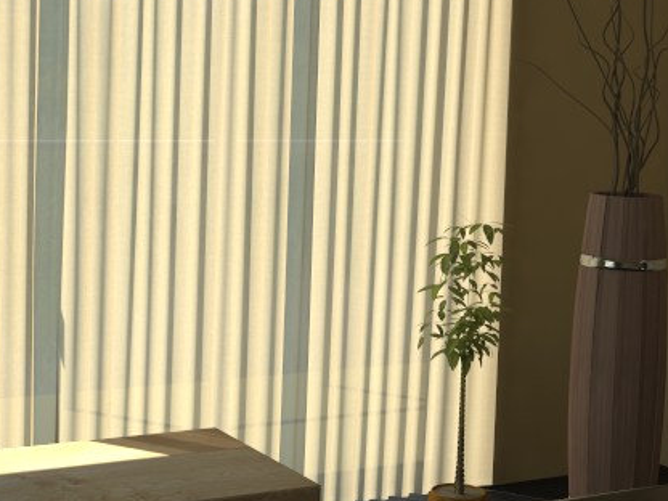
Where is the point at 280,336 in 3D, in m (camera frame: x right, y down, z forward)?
(-0.15, 0.24, 3.98)

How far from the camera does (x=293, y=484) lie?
3.03m

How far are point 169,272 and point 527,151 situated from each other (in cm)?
125

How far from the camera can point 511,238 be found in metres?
4.41

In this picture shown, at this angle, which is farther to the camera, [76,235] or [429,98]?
[429,98]

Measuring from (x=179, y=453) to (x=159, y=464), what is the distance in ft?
0.34

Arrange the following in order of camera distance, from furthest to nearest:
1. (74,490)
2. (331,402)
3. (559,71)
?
(559,71) → (331,402) → (74,490)

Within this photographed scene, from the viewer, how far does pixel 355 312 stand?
161 inches

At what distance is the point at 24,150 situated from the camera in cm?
356

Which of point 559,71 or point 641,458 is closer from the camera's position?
point 641,458

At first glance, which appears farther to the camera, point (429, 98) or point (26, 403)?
point (429, 98)

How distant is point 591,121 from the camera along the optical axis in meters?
4.51

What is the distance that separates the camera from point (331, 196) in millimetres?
4020

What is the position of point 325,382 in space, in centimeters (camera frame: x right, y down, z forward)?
(-3, 38, 408)

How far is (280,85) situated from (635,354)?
3.86ft

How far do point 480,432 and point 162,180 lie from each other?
1.33m

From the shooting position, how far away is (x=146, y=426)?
3.81 meters

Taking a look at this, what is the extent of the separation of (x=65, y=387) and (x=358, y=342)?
882 millimetres

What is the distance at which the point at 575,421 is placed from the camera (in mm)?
3740

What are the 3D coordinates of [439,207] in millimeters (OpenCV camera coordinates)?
(306, -126, 4198)

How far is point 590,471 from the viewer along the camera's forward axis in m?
3.71

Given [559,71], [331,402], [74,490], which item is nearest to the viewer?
[74,490]

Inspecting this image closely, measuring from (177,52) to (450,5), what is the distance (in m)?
0.87
